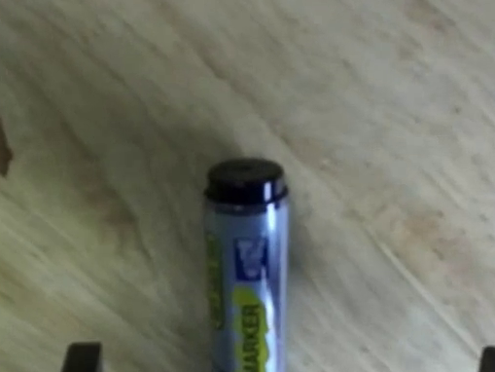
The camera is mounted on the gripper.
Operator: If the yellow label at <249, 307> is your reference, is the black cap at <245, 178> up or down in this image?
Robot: Up.
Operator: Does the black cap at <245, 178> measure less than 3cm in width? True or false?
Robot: True.
